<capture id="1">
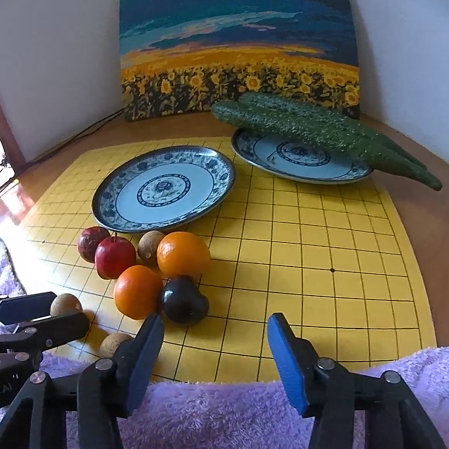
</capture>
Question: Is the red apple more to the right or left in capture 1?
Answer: Left

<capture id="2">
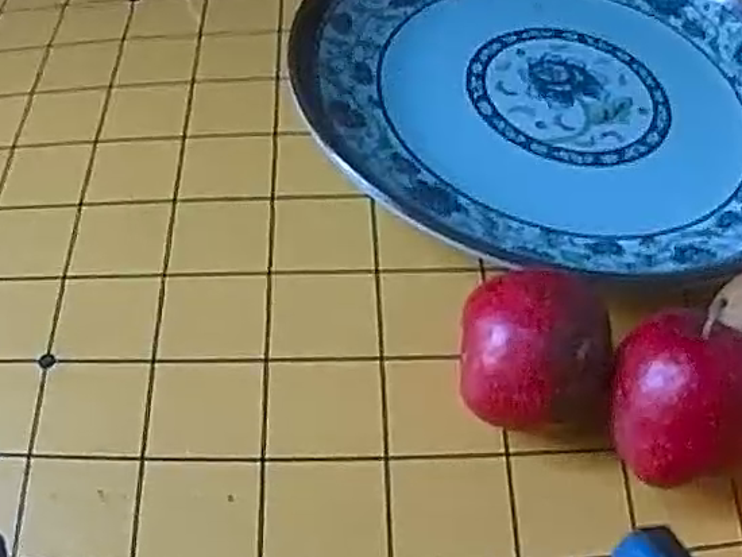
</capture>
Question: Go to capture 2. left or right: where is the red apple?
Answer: Right

